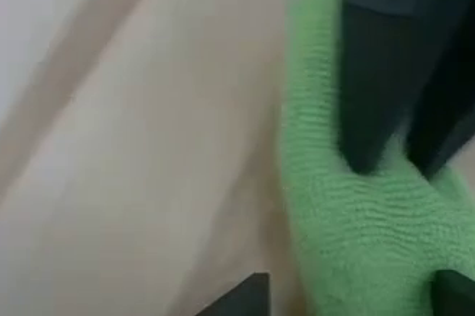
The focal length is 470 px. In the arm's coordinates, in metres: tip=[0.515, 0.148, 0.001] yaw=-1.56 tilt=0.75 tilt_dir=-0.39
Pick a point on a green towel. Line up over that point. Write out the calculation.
Green towel: at (387, 293)
Going straight down, the gripper lands at: (354, 288)
Error right in the picture ~ 0.005 m
Error up in the picture ~ -0.002 m
Picture right, in the arm's axes = (cos(yaw), sin(yaw)) = (cos(-1.56), sin(-1.56)) = (0.011, -1.000)
Picture up, in the arm's axes = (-sin(yaw), cos(yaw)) = (1.000, 0.011)
Move = error right * picture right + error up * picture up = 0.005 * (0.011, -1.000) + (-0.002) * (1.000, 0.011) = (-0.002, -0.005) m
New position = tip + move = (0.515, 0.148) + (-0.002, -0.005) = (0.513, 0.143) m
Distance to move = sqrt((-0.002)**2 + (-0.005)**2) = 0.005 m
Lined up to begin with (within 0.02 m)? 0.005 < 0.02, so yes
